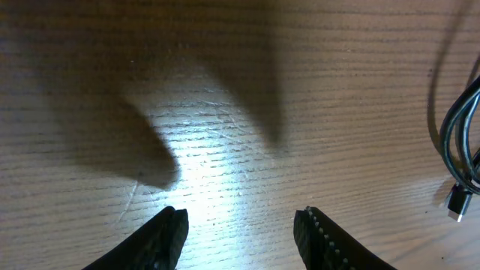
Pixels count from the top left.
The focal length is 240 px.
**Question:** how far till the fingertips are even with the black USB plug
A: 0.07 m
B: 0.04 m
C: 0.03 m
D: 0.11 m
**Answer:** A: 0.07 m

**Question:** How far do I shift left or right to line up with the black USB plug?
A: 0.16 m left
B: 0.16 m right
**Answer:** B: 0.16 m right

